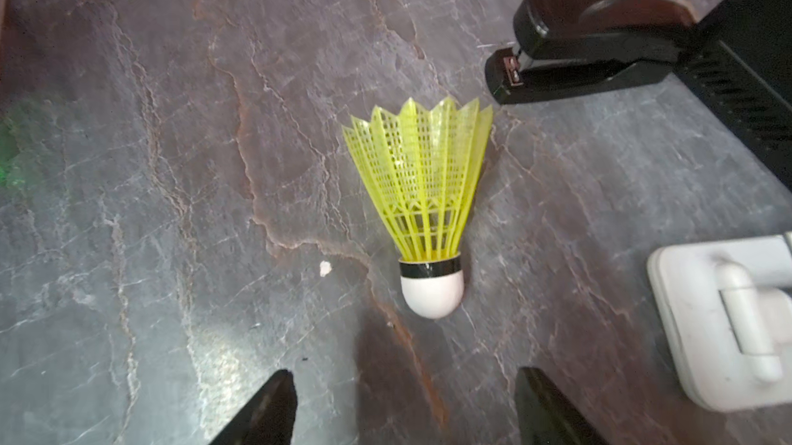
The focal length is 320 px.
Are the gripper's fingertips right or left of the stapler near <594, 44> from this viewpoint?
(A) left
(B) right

A

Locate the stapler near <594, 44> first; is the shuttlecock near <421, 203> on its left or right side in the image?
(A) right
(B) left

B

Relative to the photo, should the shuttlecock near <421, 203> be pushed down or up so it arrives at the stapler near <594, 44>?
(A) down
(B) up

B

